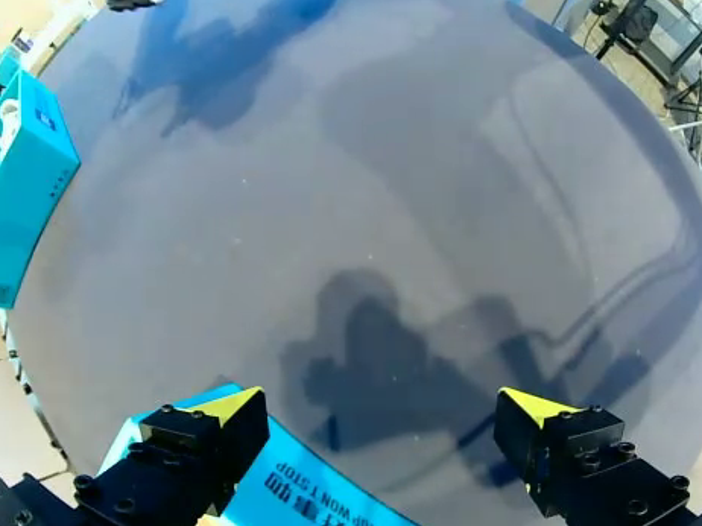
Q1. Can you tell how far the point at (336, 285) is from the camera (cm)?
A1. around 27.9 cm

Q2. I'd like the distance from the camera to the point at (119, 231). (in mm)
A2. around 312 mm

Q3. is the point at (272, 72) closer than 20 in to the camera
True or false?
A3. true

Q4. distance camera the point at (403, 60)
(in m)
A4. around 0.321 m

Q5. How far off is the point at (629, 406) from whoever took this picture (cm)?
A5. around 22.7 cm

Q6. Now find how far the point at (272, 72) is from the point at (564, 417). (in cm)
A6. around 41.3 cm

